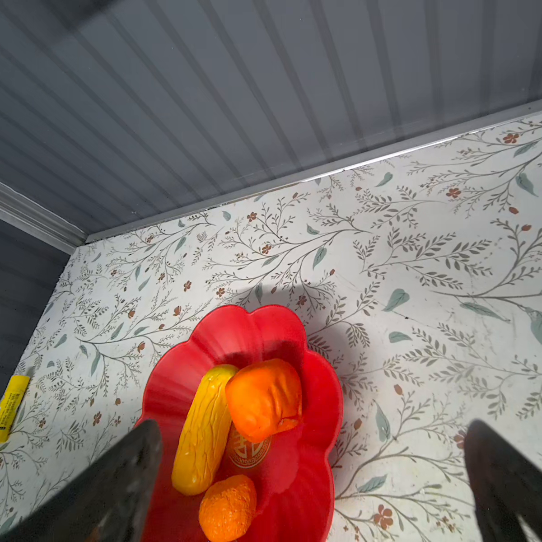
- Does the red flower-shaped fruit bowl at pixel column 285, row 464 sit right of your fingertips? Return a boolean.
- false
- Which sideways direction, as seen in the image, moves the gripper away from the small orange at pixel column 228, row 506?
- right
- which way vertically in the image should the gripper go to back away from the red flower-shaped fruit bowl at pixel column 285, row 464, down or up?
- up
